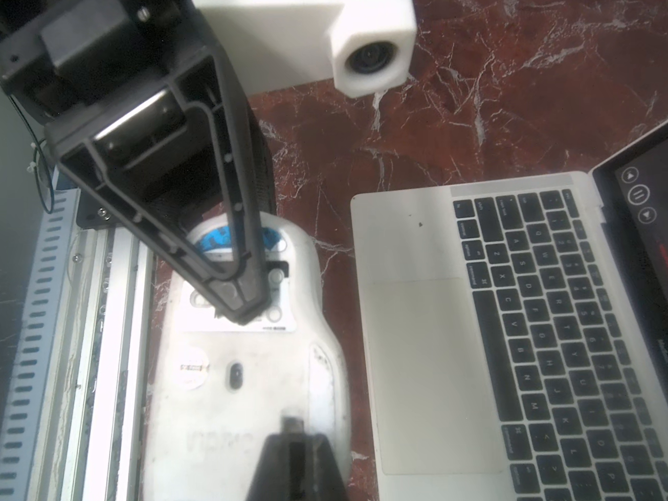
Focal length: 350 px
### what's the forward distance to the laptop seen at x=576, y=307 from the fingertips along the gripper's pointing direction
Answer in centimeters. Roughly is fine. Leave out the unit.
17

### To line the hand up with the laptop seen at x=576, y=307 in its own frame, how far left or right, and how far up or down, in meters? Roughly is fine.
right: 0.22, down: 0.07

